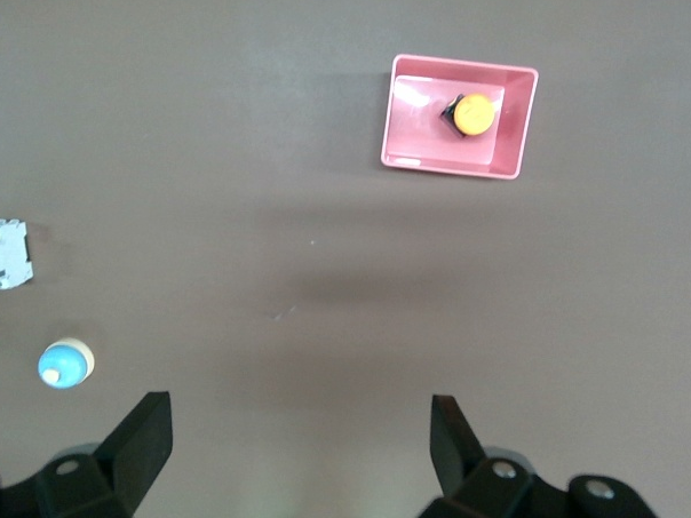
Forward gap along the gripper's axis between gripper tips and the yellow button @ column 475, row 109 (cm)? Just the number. 28.7
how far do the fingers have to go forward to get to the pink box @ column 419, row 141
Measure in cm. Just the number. 37.2
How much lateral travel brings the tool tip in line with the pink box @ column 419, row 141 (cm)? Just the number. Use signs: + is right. 11.3
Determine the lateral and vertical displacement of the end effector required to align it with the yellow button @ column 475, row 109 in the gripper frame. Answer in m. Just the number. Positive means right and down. [0.151, -0.161]
